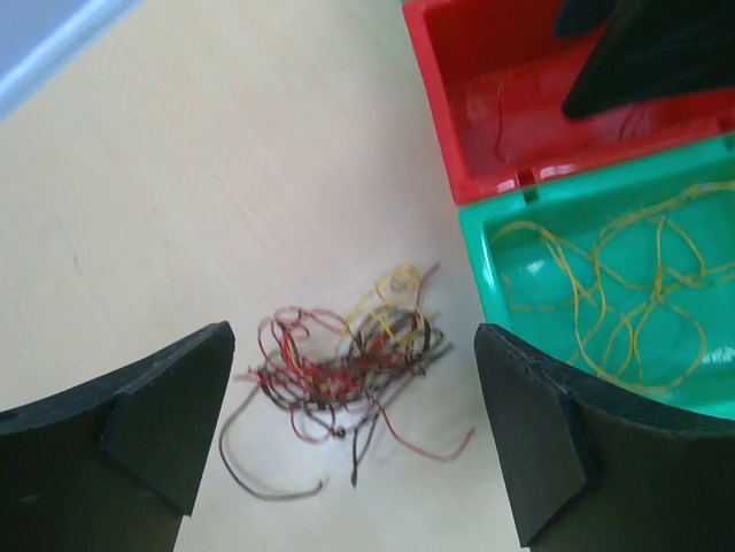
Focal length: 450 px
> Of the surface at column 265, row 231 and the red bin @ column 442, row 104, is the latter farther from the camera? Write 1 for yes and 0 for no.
0
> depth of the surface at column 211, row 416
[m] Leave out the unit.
0.131
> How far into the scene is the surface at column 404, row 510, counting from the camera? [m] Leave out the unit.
0.272
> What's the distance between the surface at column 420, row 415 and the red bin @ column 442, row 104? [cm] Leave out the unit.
18.0
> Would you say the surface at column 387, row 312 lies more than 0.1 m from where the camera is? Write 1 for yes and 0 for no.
1
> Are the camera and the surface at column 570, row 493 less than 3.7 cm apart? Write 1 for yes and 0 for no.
0
